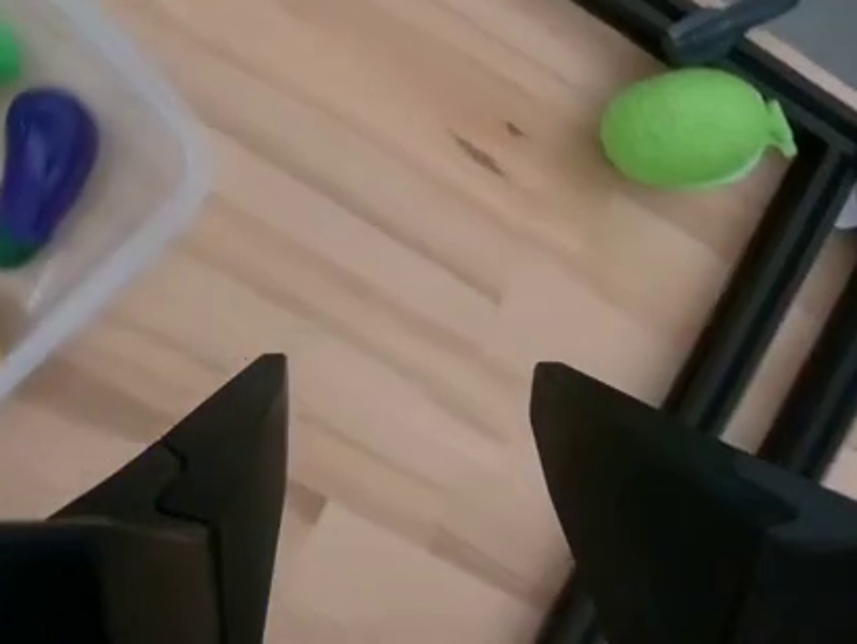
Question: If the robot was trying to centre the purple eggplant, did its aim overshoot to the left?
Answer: no

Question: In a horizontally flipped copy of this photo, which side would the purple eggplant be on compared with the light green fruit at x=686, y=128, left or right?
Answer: right

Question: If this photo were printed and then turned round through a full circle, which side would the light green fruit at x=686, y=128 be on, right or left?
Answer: right

